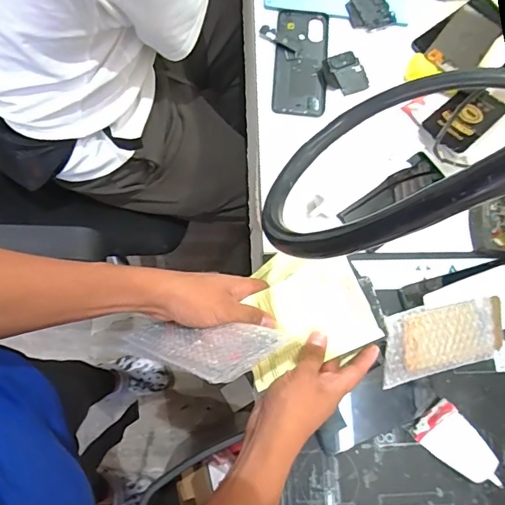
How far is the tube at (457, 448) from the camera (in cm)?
53.4
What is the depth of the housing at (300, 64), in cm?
64.5
